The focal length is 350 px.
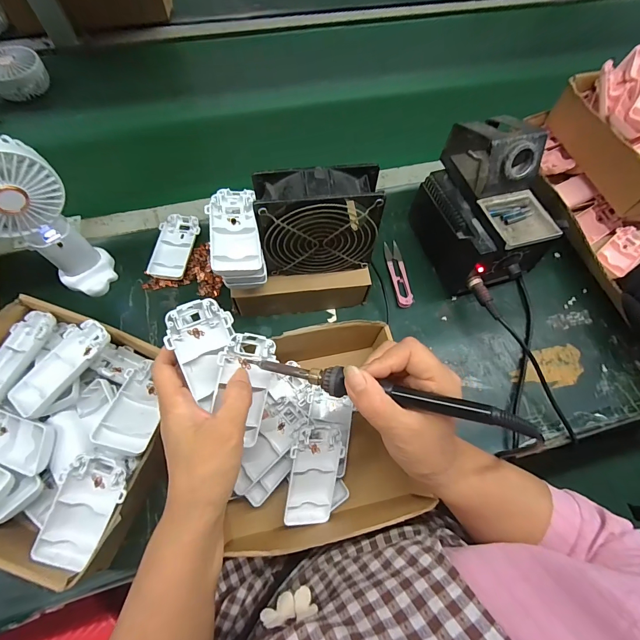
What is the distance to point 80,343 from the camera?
0.345 m

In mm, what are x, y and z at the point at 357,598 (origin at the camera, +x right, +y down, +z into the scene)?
(27, 203, 255)

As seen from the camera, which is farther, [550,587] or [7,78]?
[7,78]

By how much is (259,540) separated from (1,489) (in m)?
0.229

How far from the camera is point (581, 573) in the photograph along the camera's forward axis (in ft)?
0.685

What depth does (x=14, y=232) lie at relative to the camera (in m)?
0.343

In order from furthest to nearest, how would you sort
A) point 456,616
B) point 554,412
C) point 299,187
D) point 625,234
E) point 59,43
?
point 59,43 > point 625,234 > point 554,412 > point 299,187 > point 456,616

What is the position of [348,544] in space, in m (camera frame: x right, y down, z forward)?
(0.029, 0.231, 0.361)

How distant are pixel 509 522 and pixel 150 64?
0.909 metres

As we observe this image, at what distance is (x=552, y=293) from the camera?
0.481 metres

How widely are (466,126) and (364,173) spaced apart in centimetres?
16.7

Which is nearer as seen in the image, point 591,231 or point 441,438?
point 441,438

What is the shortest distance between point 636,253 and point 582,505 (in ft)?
1.276

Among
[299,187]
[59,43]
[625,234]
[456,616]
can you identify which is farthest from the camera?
[59,43]

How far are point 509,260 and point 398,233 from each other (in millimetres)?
151

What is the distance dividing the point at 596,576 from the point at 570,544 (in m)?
0.107

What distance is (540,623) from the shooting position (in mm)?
209

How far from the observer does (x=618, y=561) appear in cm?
26.5

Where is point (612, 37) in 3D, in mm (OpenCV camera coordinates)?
(1029, -992, 1231)

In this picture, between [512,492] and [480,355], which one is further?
[480,355]

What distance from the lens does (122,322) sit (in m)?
0.432

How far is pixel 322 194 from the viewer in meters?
0.308

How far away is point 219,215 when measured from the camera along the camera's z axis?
352mm
